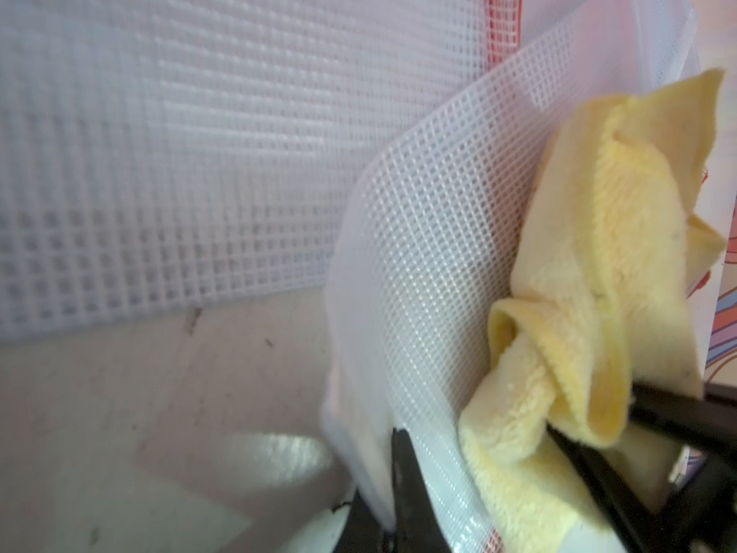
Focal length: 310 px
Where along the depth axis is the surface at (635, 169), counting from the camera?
7.9 centimetres

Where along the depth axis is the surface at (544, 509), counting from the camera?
11.1 centimetres

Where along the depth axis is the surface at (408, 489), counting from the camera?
7.0 centimetres

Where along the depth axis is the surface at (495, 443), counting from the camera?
9.6 centimetres

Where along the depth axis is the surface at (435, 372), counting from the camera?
10.2 centimetres

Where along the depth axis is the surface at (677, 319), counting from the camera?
9.2 centimetres

